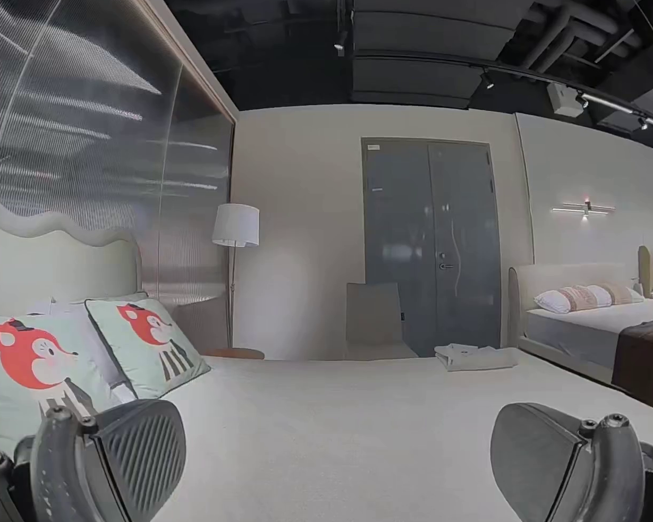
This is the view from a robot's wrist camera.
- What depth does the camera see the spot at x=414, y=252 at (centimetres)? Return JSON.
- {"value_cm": 292}
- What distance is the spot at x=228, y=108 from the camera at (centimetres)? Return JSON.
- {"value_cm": 285}
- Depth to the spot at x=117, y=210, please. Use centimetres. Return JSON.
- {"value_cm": 137}
